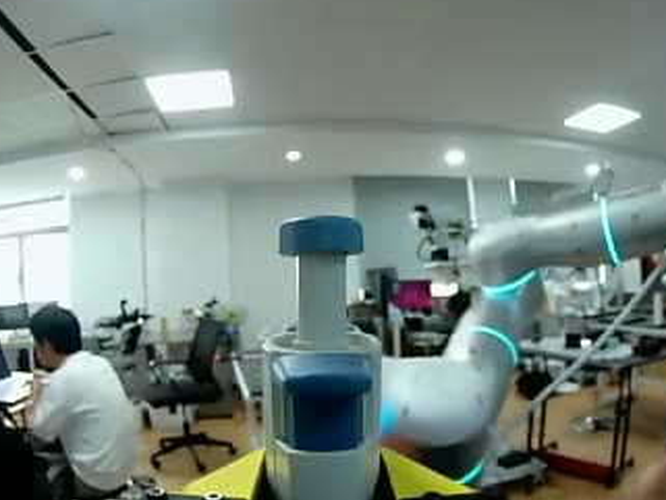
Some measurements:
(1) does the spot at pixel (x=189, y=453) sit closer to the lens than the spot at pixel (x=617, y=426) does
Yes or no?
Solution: no
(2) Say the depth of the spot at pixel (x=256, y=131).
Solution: Looks like 3.78 m.
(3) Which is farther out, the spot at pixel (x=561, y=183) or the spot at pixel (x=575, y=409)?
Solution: The more distant is the spot at pixel (x=561, y=183).
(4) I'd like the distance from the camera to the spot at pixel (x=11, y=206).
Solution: Its depth is about 4.87 m.
